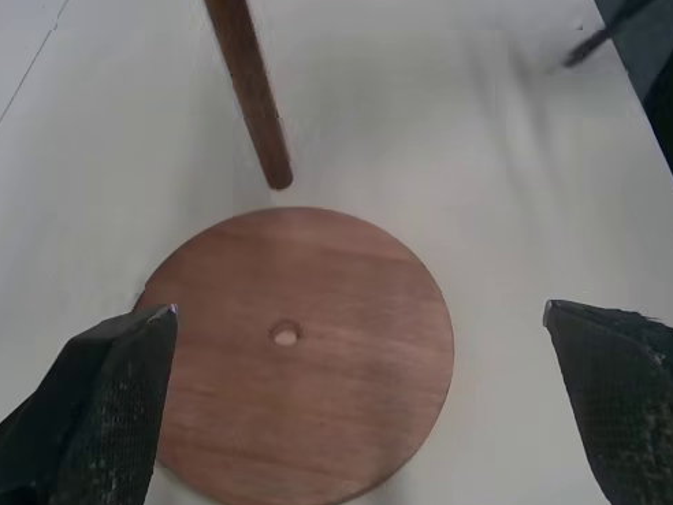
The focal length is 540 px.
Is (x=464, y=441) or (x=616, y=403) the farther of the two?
(x=464, y=441)

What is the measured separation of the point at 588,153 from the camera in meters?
0.30

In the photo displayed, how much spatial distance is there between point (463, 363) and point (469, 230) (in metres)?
0.07

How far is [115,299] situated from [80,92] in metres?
0.17

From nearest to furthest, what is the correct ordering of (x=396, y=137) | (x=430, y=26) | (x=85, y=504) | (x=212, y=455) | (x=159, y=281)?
(x=85, y=504) → (x=212, y=455) → (x=159, y=281) → (x=396, y=137) → (x=430, y=26)

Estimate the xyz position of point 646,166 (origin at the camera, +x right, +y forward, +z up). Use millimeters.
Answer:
(165, 292, 46)

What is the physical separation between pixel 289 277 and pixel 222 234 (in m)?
0.04

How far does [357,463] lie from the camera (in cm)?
19.9

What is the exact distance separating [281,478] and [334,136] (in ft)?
0.63

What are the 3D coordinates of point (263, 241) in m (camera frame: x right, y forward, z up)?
(-0.035, 0.261, 0.005)

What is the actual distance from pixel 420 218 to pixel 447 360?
82 mm

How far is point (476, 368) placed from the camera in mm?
228

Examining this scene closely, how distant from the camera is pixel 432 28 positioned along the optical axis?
37.1cm

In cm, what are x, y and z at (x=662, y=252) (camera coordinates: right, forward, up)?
(15.6, 26.1, 0.0)

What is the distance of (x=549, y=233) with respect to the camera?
269mm

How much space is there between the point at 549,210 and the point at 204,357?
0.604ft

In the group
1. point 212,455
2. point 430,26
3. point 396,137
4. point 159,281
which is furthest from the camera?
point 430,26

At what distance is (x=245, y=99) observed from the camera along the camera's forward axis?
0.751 ft

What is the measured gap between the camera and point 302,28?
14.83 inches

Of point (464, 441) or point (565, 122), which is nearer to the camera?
point (464, 441)

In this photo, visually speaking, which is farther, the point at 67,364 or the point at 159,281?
the point at 159,281

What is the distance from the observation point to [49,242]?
0.28 m

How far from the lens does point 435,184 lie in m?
0.29
